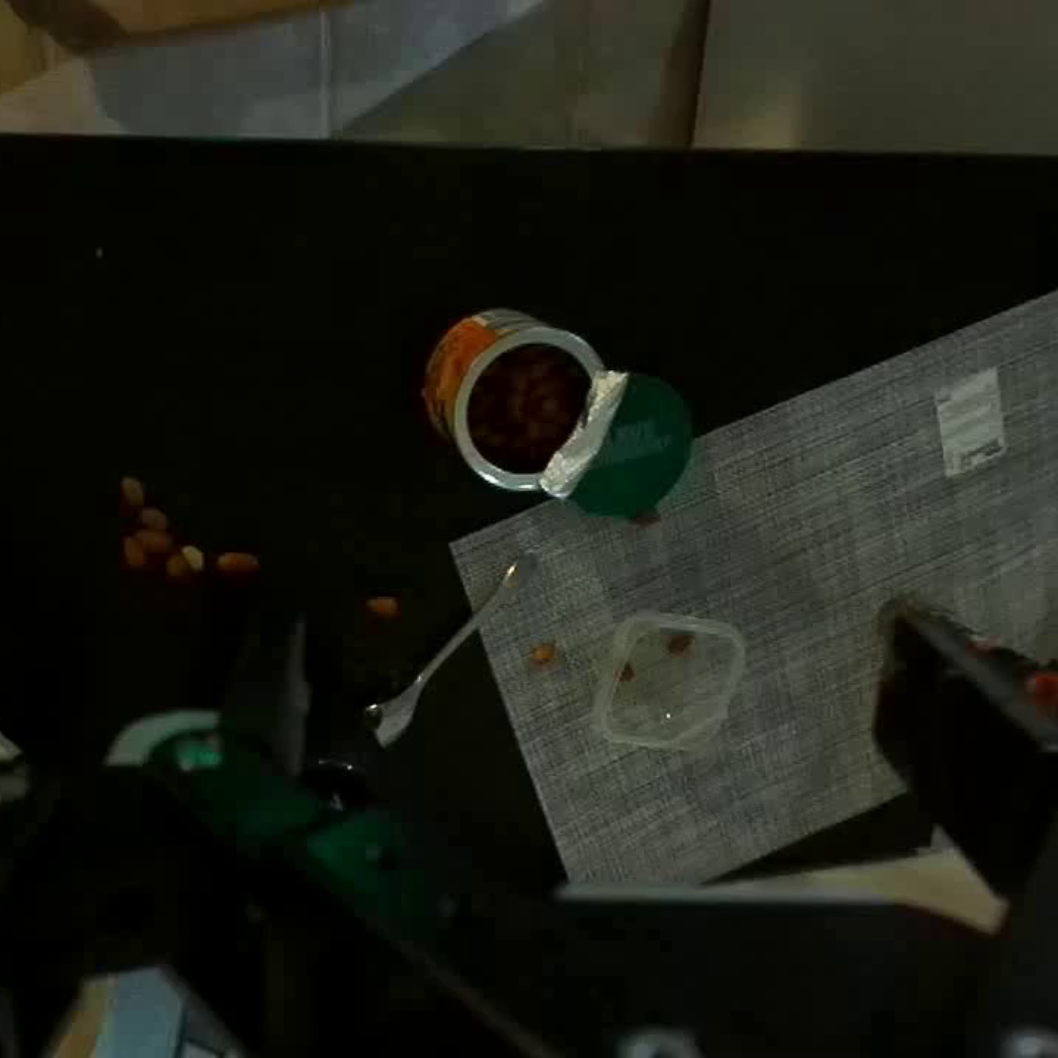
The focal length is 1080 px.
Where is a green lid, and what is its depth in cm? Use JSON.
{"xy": [642, 460], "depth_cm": 62.9}
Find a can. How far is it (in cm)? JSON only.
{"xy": [491, 332], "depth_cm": 54.1}
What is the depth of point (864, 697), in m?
0.756
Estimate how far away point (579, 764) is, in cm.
71.5
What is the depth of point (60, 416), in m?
0.557
